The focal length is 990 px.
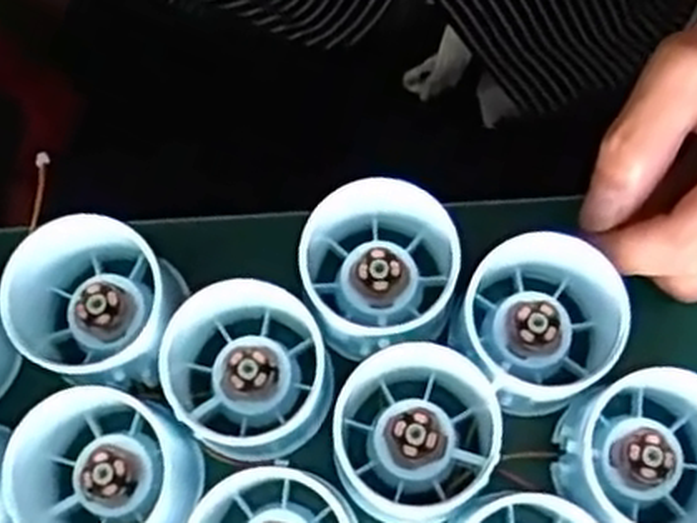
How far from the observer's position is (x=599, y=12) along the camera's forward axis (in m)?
0.543

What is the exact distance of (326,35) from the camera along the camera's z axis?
0.548m

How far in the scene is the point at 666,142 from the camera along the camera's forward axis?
0.323 meters

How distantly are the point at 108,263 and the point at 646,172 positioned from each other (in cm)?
19.1

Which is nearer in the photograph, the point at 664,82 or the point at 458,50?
the point at 664,82

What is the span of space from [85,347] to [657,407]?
203mm

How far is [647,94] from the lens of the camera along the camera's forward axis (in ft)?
1.059

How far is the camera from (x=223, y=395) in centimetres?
33.7

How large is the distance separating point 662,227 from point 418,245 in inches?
3.53

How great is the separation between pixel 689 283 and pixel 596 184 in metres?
0.045

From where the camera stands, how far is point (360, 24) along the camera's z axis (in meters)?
0.538

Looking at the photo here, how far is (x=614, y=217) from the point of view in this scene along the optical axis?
328mm

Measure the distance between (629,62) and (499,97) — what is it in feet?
0.246

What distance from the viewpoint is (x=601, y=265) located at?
320 millimetres

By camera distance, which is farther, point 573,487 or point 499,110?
point 499,110

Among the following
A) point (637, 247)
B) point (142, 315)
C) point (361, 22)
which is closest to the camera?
point (637, 247)

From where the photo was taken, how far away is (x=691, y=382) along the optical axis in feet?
1.011

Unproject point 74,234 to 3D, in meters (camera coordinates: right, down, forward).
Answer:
(-0.091, -0.009, 0.330)

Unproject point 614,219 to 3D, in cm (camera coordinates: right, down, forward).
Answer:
(8.8, -1.4, 32.8)

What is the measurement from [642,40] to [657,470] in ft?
1.018

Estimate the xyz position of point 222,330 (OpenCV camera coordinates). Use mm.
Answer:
(-45, 25, 353)

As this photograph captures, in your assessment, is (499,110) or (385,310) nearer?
(385,310)

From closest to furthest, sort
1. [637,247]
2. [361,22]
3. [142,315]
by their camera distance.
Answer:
[637,247] < [142,315] < [361,22]
